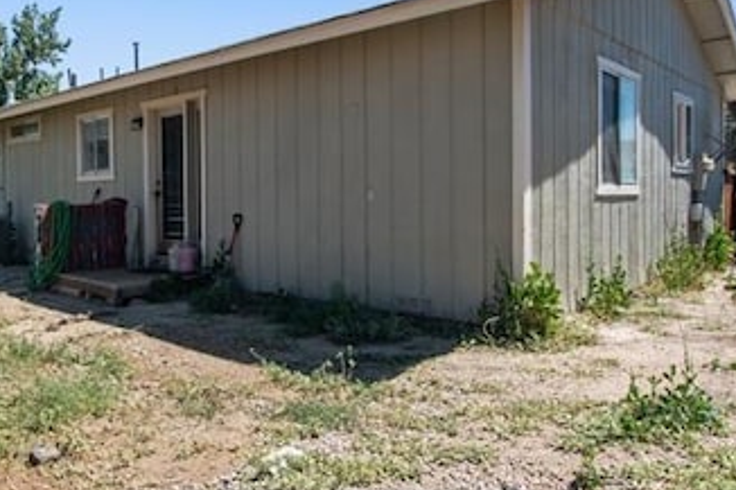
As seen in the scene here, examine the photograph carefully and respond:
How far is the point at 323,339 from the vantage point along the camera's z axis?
5.44 metres

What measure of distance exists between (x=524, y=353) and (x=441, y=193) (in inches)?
60.5

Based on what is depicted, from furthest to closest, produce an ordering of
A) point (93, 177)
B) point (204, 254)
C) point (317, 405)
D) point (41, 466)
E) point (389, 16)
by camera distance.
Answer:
point (93, 177) → point (204, 254) → point (389, 16) → point (317, 405) → point (41, 466)

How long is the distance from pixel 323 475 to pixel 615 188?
221 inches

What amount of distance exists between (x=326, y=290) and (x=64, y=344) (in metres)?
2.53

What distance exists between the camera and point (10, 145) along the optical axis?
1165cm

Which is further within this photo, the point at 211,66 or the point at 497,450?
the point at 211,66

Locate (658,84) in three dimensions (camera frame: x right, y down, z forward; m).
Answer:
(3.69, -2.10, 9.20)

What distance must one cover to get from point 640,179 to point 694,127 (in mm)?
3406

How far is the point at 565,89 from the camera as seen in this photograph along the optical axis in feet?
20.3

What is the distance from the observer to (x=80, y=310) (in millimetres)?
6683

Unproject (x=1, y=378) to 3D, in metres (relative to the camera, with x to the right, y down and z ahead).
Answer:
(-2.38, 0.86, 4.22)

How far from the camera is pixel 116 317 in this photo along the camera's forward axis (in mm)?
6327

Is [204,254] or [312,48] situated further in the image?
[204,254]

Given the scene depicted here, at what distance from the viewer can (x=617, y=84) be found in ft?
24.9

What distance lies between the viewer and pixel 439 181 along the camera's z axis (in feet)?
19.2

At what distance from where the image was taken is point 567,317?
20.3 ft

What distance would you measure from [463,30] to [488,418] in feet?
11.0

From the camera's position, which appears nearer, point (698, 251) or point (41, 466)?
point (41, 466)

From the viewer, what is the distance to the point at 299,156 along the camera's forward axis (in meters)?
6.83

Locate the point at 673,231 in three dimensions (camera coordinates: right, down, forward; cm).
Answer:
(416, -22, 1000)

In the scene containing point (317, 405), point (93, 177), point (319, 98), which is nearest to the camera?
point (317, 405)

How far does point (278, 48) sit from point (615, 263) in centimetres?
412
